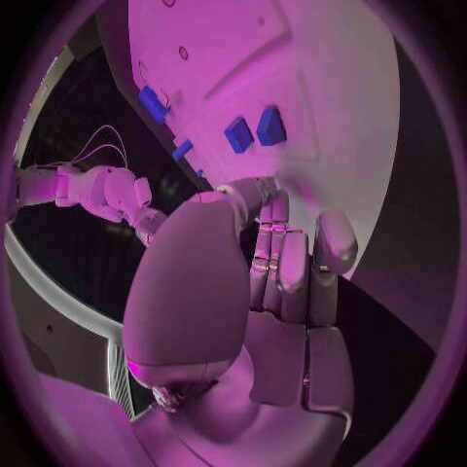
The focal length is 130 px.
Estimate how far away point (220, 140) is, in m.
0.158
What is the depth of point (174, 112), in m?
0.187
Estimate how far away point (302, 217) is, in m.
0.156
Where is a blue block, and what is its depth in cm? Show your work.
Pixel: (238, 135)
Edge pixels: (232, 122), (245, 148)
Size in pixels = sqrt((245 - 232)**2 + (148 - 122)**2) = 29 px
Physical size ~ 2.2 cm
Depth = focal length * physical size / size in pixels = 130 * 2.2 / 29 = 9.9 cm
